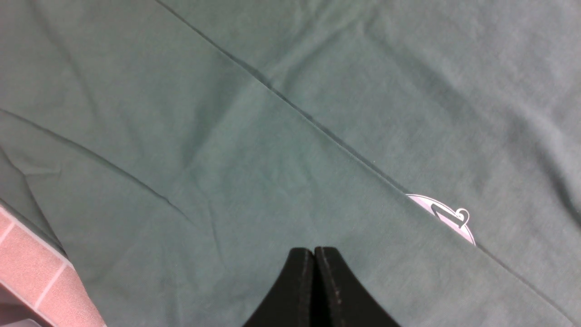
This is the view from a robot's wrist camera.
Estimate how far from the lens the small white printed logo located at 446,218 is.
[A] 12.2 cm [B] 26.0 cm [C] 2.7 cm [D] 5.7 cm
B
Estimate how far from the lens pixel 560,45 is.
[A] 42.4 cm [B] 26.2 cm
B
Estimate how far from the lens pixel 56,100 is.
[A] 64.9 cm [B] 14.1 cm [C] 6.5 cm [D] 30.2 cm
D
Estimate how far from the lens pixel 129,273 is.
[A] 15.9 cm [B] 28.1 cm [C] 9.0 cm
B
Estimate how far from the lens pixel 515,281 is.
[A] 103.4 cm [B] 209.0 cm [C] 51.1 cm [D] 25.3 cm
D
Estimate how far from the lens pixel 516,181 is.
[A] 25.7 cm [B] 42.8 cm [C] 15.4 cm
A
